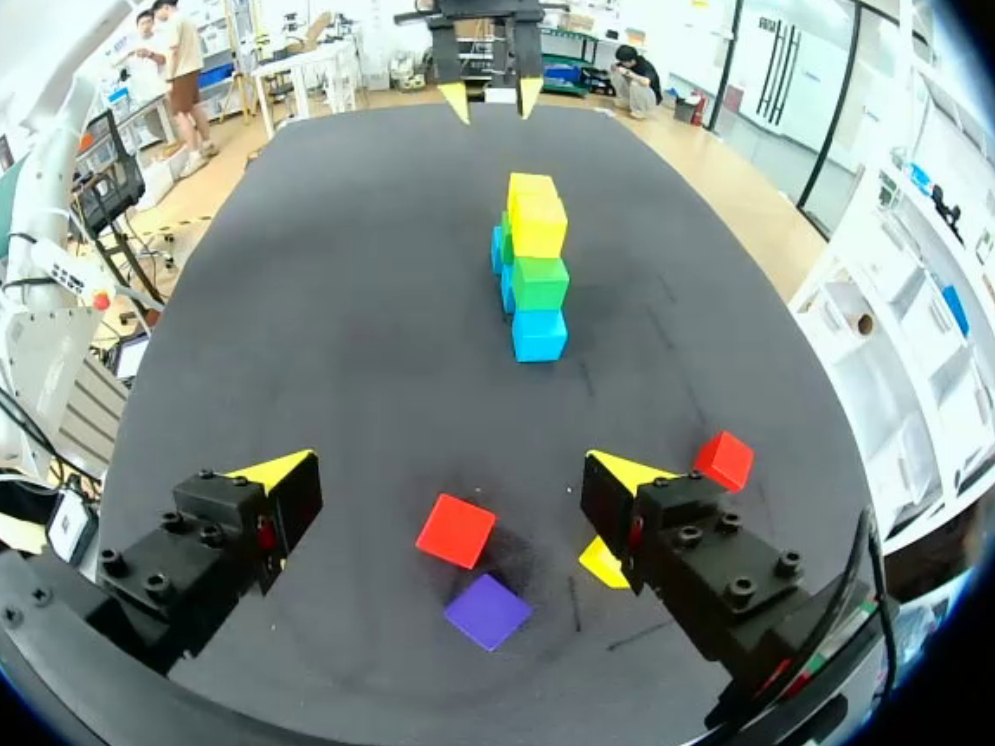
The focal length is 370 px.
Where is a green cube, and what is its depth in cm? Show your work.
Position in the image: (540, 279)
Edges: (514, 284), (568, 284)
Size in the image = 568 - 514 = 54 px
Actual size: about 3.4 cm
Depth = focal length * actual size / size in the image = 370 * 3.4 / 54 = 23.3 cm
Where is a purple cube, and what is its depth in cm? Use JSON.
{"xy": [485, 613], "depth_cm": 12.9}
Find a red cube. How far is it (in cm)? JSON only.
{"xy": [455, 532], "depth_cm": 15.6}
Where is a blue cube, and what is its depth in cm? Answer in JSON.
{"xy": [540, 333], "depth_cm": 23.5}
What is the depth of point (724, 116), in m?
3.164
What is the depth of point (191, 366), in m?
0.243
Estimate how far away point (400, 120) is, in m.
0.563
